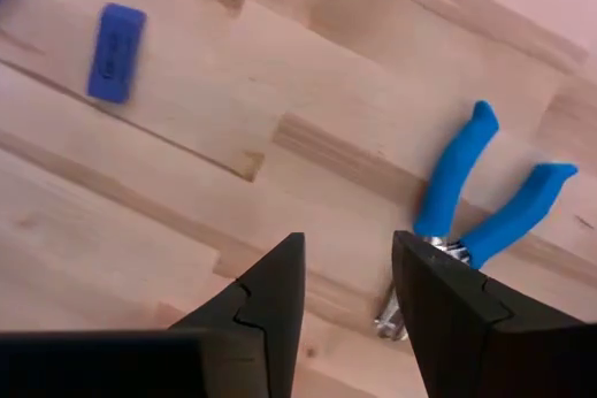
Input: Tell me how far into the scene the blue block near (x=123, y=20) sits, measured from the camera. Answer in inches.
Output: Estimated at 7.6 in.
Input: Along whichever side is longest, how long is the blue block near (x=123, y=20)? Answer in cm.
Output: Maybe 5.0 cm.
